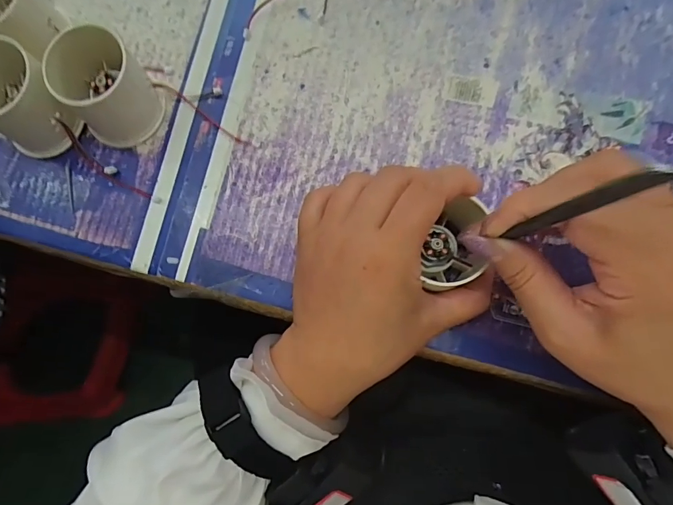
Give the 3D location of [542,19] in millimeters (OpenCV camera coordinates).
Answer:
(129, -148, 299)

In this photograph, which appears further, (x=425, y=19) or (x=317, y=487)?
(x=425, y=19)

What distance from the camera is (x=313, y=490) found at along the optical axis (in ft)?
0.749

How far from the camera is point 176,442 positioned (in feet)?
0.737

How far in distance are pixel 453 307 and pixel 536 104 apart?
14.6 centimetres

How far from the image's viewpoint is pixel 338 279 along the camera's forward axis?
0.705 ft

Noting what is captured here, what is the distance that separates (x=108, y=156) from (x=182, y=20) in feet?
0.355

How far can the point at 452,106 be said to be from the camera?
28.9 centimetres

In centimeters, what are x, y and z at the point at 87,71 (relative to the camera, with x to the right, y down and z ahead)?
(-16.1, -11.6, 26.7)

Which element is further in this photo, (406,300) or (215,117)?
(215,117)

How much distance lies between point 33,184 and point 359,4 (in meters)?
0.253

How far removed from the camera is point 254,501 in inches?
8.98

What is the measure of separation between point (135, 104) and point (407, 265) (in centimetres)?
20.8

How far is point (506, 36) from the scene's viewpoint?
296 millimetres

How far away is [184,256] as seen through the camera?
0.270 metres

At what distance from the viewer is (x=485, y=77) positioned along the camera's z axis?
0.291m

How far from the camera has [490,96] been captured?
0.949 ft

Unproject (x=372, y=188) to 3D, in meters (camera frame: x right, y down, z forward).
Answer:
(0.017, -0.033, 0.232)

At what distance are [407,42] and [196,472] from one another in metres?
0.296

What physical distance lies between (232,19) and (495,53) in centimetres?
17.6

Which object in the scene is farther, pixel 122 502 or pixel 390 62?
pixel 390 62
